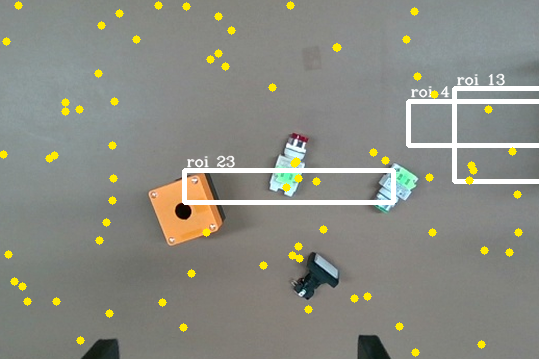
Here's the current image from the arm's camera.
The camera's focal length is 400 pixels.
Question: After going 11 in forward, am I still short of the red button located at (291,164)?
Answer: Yes

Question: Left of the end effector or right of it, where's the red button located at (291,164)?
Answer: Right

